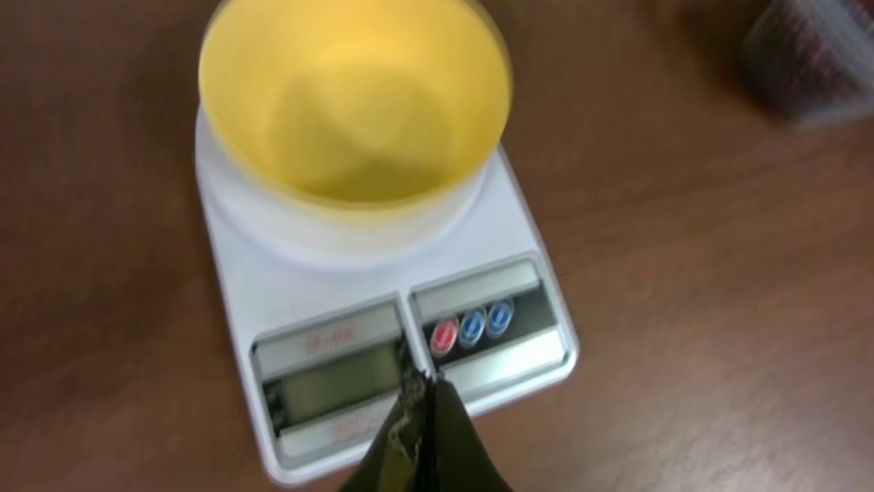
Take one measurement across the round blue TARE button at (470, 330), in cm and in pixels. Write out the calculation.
Real size ≈ 2.0 cm
Edge pixels: (463, 346), (482, 308)
Apparent size = √((482 - 463)² + (346 - 308)²) = 42 px
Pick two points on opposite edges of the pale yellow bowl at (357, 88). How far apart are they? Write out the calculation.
Real size ≈ 11.5 cm
Edge pixels: (204, 104), (510, 104)
Apparent size = 510 - 204 = 306 px
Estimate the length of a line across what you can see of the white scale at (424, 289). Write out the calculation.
Real size ≈ 15.4 cm
Edge pixels: (225, 304), (533, 223)
Apparent size = √((533 - 225)² + (304 - 223)²) = 318 px
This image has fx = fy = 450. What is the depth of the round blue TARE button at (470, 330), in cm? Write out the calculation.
Depth = focal length · real size / apparent size = 450 · 2.0 / 42 = 21.4 cm
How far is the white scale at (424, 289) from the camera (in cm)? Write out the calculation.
Depth = focal length · real size / apparent size = 450 · 15.4 / 318 = 21.8 cm
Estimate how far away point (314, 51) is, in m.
0.212
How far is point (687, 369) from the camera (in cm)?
24.3
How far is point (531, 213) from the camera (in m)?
0.260
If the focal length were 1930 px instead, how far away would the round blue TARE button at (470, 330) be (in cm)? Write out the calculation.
Depth = focal length · real size / apparent size = 1930 · 2.0 / 42 = 91.9 cm
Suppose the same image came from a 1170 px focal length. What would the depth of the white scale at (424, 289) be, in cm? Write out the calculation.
Depth = focal length · real size / apparent size = 1170 · 15.4 / 318 = 56.7 cm
